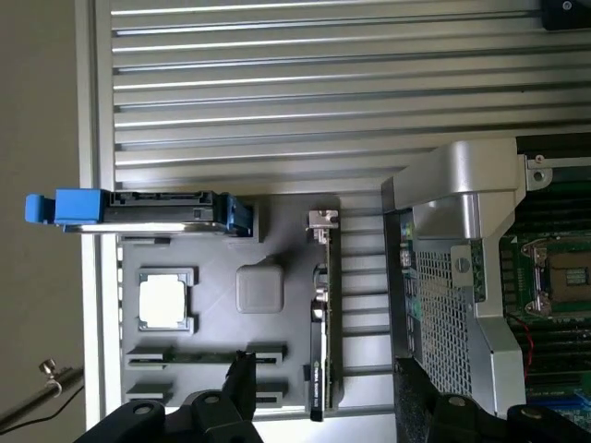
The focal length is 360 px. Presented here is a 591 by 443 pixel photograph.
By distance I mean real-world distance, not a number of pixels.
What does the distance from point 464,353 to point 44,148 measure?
1428 millimetres

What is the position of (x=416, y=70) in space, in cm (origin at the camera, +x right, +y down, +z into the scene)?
(12.7, -16.2, 37.7)

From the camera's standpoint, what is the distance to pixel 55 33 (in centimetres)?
124.6

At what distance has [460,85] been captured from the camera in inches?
14.85

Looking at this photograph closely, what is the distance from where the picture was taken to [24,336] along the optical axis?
1.21 meters

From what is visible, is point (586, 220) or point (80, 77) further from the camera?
point (80, 77)

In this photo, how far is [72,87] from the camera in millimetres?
1235

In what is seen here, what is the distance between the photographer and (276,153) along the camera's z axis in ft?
1.22

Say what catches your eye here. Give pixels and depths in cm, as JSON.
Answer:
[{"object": "ribbed metal table", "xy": [323, 92], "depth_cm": 37.6}, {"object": "gpu", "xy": [320, 342], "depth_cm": 28.3}]

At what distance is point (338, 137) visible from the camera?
0.37 meters

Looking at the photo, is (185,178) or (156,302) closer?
(156,302)

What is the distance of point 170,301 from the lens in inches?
13.62

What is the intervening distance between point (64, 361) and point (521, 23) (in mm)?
1454

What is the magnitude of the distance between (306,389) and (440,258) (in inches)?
6.48

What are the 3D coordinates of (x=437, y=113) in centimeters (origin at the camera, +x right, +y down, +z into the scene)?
(14.8, -11.7, 37.6)

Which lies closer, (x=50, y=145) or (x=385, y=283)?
(x=385, y=283)

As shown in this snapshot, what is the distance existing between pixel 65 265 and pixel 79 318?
0.610ft

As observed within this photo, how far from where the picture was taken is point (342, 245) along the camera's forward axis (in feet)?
1.21
